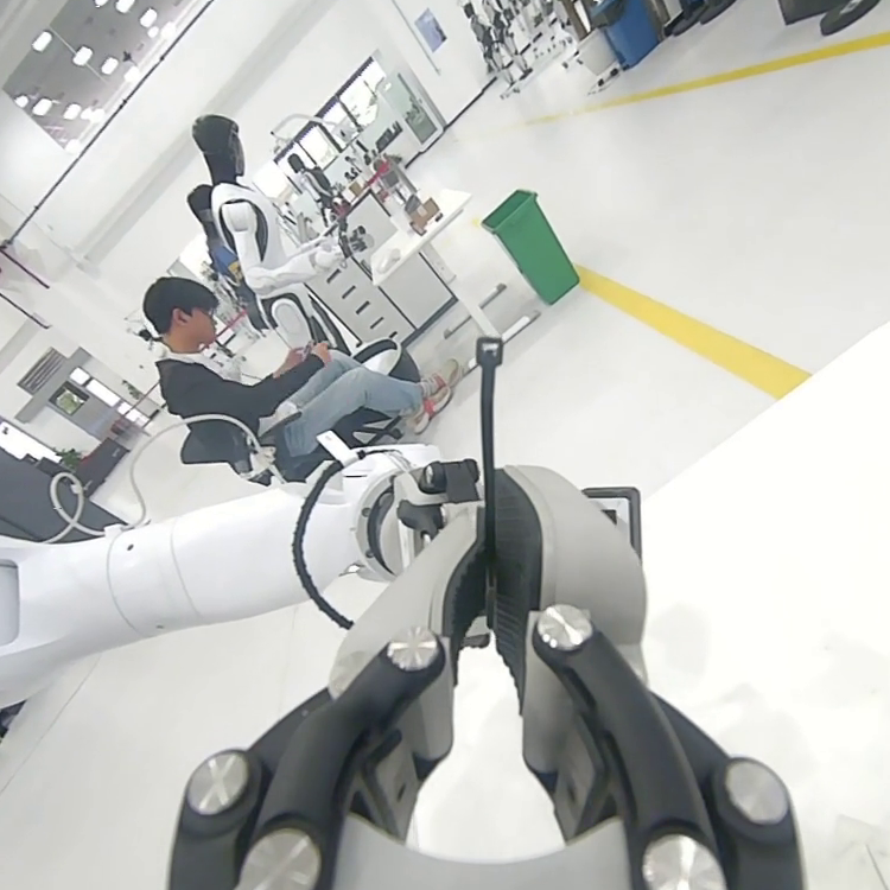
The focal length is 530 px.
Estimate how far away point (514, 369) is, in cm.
237.9
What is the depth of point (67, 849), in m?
2.231
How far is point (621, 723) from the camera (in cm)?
7.3
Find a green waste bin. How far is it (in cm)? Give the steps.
Pixel: (517, 222)
Edge pixels: (504, 203), (572, 289)
Size in the image = sqrt((572 - 504)^2 + (289 - 203)^2) = 110 px
Actual size: about 48.6 cm
Depth = focal length * actual size / size in the image = 530 * 48.6 / 110 = 234.2 cm
